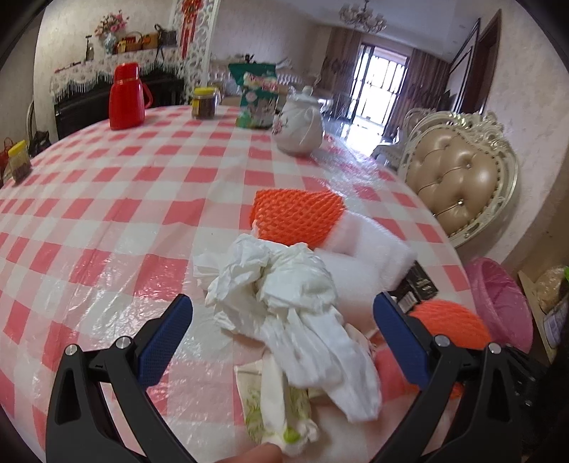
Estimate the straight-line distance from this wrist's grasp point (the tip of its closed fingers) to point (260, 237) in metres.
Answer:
0.111

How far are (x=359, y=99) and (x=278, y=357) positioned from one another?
593.9cm

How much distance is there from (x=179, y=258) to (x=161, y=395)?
0.513ft

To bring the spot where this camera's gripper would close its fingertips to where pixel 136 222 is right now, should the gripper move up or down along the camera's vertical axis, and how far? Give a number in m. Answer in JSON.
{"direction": "up", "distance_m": 0.052}

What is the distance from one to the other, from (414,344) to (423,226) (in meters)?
0.407

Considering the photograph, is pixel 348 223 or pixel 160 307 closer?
pixel 160 307

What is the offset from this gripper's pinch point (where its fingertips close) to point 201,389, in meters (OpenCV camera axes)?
(-0.068, 0.095, 0.010)

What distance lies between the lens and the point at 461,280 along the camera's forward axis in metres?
0.290

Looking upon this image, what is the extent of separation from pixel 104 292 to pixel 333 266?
24.5 cm

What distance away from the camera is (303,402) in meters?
0.127

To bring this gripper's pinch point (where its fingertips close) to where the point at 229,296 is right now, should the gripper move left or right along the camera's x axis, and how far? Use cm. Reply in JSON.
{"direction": "left", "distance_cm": 3.1}

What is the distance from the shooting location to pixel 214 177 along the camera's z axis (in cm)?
37.7

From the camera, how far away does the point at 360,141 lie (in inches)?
153.81

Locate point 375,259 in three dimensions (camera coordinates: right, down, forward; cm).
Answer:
(10.4, 2.9, 23.0)

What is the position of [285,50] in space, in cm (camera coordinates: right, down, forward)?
(2.7, -392.9, 347.9)

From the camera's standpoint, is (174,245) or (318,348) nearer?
(318,348)

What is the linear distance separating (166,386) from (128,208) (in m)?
0.266

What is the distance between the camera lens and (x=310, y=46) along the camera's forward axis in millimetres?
3906

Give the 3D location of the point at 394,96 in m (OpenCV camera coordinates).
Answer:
(2.659, -3.303, 3.995)

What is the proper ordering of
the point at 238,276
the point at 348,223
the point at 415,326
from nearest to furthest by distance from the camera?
the point at 415,326 < the point at 238,276 < the point at 348,223

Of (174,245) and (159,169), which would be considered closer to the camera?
(174,245)

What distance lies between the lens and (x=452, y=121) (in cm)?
58.2

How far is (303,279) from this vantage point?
125mm

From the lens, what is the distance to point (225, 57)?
2.625 meters

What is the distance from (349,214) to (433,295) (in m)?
0.143

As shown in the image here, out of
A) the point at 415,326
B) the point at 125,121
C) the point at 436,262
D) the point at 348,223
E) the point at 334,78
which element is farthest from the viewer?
the point at 334,78

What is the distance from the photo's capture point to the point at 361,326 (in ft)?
0.590
